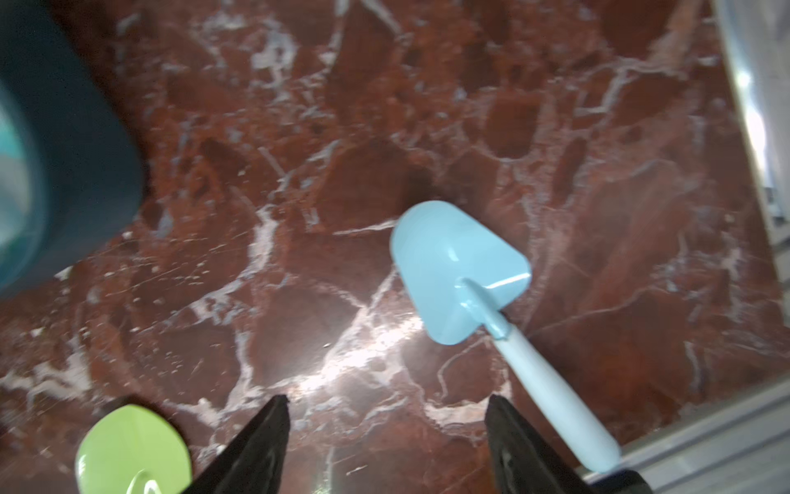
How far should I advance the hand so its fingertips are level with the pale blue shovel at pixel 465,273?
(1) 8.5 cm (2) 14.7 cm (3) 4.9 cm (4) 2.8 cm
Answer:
(1) 8.5 cm
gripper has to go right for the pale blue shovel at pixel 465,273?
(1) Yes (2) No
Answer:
(1) Yes
